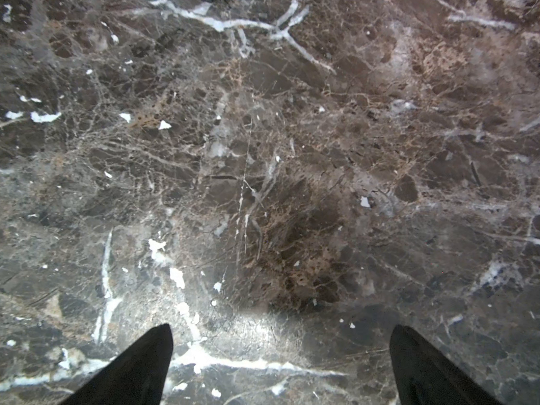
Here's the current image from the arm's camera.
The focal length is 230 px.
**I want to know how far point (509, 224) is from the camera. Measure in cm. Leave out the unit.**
14.9

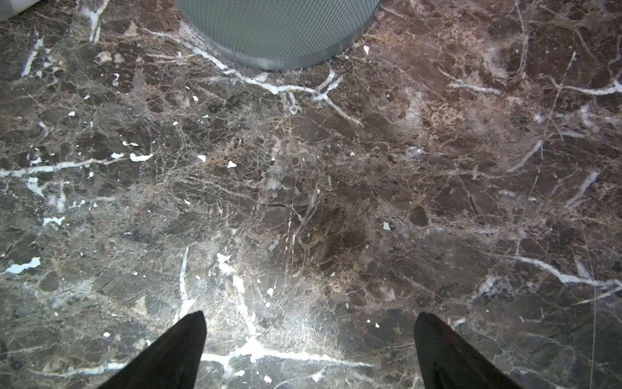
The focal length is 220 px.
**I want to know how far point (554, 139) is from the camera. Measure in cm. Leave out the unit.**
19.8

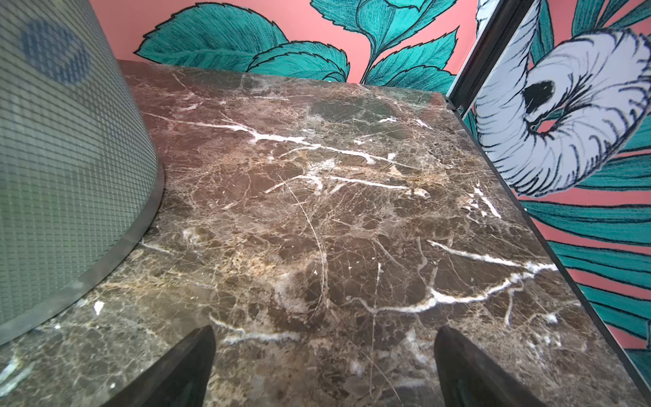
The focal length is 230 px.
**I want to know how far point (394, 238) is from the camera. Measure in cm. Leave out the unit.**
20.3

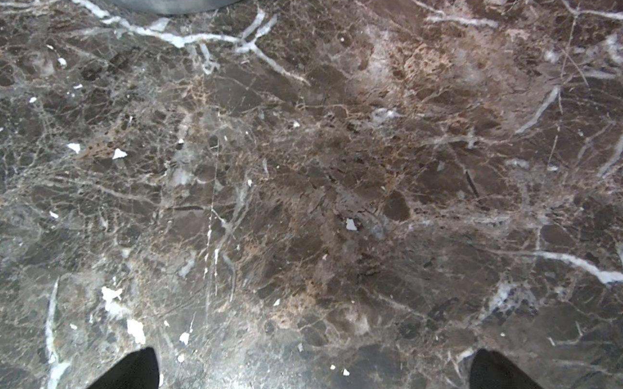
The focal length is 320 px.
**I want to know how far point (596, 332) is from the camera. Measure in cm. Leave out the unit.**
19.5

